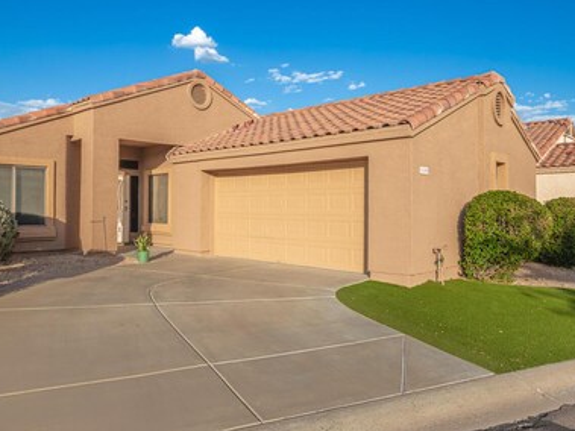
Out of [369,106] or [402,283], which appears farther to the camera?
[369,106]

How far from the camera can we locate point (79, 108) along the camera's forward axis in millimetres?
14707

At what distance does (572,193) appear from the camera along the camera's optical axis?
810 inches

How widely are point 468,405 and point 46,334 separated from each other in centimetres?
486

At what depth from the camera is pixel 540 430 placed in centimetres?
471

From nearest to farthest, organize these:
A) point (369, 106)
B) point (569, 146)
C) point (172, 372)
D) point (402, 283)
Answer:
point (172, 372)
point (402, 283)
point (369, 106)
point (569, 146)

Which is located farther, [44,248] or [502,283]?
[44,248]

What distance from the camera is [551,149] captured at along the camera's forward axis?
22.3m

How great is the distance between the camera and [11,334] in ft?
22.3

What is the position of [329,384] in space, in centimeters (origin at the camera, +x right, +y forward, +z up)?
(41, 545, -162)

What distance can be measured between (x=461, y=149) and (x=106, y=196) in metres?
9.03

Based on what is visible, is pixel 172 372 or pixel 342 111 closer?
pixel 172 372

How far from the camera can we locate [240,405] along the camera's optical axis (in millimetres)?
4902

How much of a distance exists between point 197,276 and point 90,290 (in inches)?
86.7

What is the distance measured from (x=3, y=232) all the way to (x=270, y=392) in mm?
6181

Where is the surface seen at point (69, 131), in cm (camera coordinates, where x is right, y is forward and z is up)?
(-588, 1508, 228)

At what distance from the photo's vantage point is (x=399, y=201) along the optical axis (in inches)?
398

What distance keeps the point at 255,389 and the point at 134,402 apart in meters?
1.09

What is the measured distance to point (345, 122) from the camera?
12.1 metres

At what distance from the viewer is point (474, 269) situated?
440 inches

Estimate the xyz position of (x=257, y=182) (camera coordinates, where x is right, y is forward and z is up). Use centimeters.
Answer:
(-74, 1377, 81)

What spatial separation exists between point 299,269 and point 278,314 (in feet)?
13.3

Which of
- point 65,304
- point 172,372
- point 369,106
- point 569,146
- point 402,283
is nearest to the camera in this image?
point 172,372
